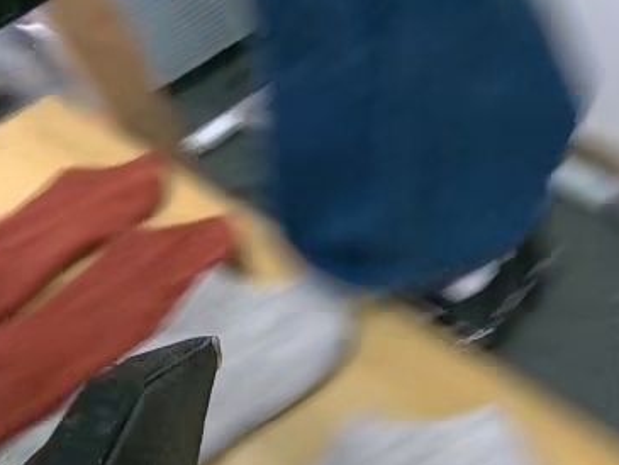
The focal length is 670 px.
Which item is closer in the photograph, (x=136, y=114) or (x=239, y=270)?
(x=239, y=270)

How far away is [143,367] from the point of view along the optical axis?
86 mm

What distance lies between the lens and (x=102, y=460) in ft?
0.22

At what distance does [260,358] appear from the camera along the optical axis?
35.3 centimetres

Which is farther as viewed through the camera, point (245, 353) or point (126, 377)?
point (245, 353)

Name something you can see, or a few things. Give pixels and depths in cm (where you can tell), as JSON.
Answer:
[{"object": "hanging socks", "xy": [406, 97]}, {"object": "red socks", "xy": [51, 301], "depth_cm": 41.5}]

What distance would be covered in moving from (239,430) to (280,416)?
0.070 ft

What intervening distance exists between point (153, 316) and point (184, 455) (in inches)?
11.99

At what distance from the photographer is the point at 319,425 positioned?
0.32m

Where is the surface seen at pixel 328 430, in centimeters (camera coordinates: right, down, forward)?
(0.9, 9.6, 32.0)

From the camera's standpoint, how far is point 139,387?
0.257ft

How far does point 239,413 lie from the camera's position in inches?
13.02

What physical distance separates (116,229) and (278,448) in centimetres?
20.3

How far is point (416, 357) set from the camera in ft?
1.10

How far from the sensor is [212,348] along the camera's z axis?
105 millimetres

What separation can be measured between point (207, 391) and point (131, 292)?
12.33 inches

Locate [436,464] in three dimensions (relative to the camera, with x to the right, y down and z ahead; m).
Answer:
(0.057, 0.103, 0.286)

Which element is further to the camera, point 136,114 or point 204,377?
point 136,114
